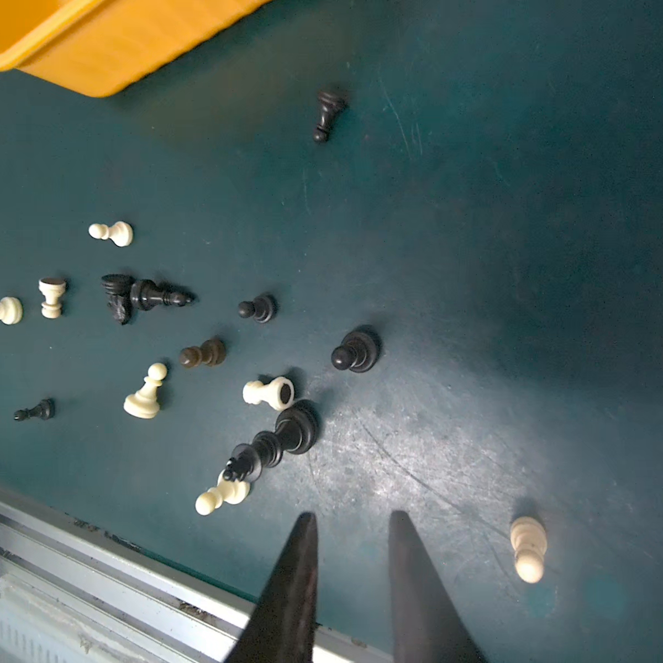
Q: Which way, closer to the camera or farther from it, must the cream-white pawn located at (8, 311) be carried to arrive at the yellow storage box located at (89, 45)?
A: closer
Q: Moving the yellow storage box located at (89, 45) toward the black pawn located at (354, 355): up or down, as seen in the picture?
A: down
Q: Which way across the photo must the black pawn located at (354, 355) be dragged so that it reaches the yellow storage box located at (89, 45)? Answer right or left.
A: left
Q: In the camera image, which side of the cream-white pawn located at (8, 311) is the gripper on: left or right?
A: right
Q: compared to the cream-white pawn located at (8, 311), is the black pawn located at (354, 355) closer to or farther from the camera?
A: closer
